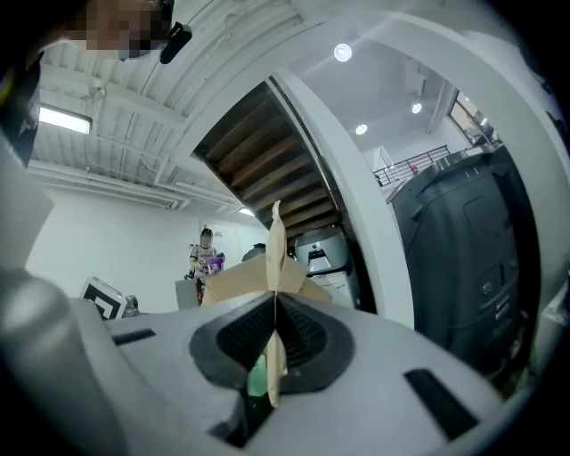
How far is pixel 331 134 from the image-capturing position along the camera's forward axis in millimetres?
485

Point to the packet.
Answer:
(277, 266)

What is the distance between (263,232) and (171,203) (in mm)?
2595

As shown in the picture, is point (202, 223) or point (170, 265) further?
point (202, 223)

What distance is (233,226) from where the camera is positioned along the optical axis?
10.856 feet

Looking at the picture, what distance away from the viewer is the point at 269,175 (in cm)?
177.7

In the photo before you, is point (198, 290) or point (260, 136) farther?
point (260, 136)

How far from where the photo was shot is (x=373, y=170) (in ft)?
16.256

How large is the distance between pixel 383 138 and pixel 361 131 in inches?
54.86

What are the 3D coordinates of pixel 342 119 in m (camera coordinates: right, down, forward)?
(2.120, -3.624, 3.575)

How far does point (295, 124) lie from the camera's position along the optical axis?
1230 mm

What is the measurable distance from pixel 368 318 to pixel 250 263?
550 mm

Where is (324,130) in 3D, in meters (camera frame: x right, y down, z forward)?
(0.199, -0.428, 0.503)

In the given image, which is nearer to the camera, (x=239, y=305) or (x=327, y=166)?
(x=239, y=305)

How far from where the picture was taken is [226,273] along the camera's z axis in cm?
43.7

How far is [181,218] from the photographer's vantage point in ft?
7.611

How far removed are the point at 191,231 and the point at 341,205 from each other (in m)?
2.833

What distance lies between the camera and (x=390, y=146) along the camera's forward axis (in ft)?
14.351
